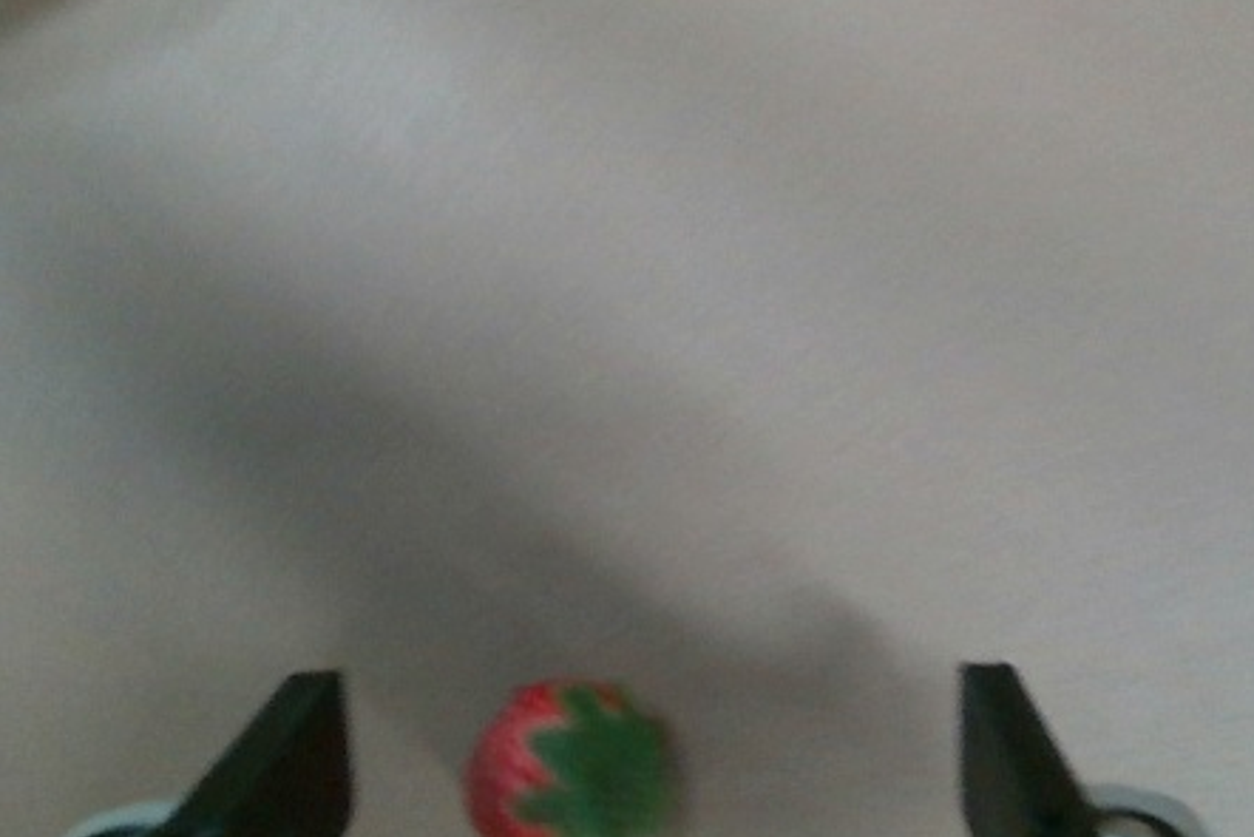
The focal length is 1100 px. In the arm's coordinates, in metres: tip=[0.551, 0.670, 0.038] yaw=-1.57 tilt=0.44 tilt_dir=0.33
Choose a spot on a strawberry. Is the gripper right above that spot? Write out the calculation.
Strawberry: at (568, 778)
Spot straight below the gripper: (692, 697)
Error right in the image ≈ -0.018 m
Error up in the image ≈ -0.012 m
Image right, in the arm's axes = (cos(yaw), sin(yaw)) = (cos(-1.57), sin(-1.57)) = (0.001, -1.000)
Image up, in the arm's axes = (-sin(yaw), cos(yaw)) = (1.000, 0.001)
Move = error right × image right + error up × image up = -0.018 × (0.001, -1.000) + (-0.012) × (1.000, 0.001) = (-0.012, 0.018) m
New position = tip + move = (0.551, 0.670) + (-0.012, 0.018) = (0.539, 0.688) m
Distance to move = √((-0.012)² + 0.018²) = 0.022 m
Lined up (within 0.02 m)? 0.022 ≥ 0.02, so no
